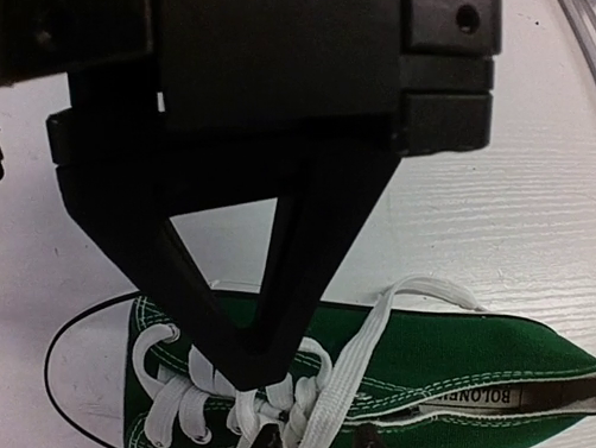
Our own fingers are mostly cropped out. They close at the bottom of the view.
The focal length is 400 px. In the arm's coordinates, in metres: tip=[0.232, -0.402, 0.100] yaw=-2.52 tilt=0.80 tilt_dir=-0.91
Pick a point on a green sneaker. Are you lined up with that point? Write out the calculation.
Green sneaker: pixel (455, 386)
Spot straight below the gripper: (327, 423)
Offset right in the picture: about 0.049 m
Offset up in the picture: about 0.009 m
Picture right, in the arm's axes = (cos(yaw), sin(yaw)) = (cos(-2.52), sin(-2.52)) = (-0.813, -0.582)
Picture up, in the arm's axes = (-sin(yaw), cos(yaw)) = (0.582, -0.813)
Move = offset right * picture right + offset up * picture up = 0.049 * (-0.813, -0.582) + 0.009 * (0.582, -0.813) = (-0.035, -0.036) m
New position = tip + move = (0.232, -0.402) + (-0.035, -0.036) = (0.197, -0.438) m
Distance to move = sqrt((-0.035)^2 + (-0.036)^2) = 0.050 m
Lined up (within 0.02 m)? 0.050 >= 0.02, so no
